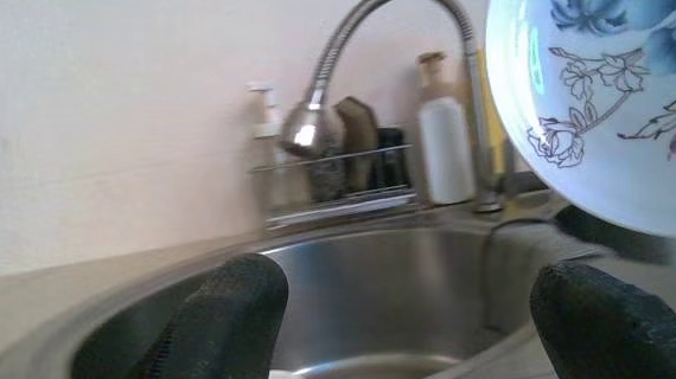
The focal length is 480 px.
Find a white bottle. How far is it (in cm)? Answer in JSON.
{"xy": [446, 151], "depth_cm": 61.7}
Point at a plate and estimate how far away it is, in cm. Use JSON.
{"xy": [620, 44], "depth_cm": 25.6}
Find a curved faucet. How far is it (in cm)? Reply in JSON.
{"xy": [304, 137], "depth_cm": 41.5}
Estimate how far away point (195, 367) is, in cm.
6.2
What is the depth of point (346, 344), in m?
0.586
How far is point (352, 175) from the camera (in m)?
0.616
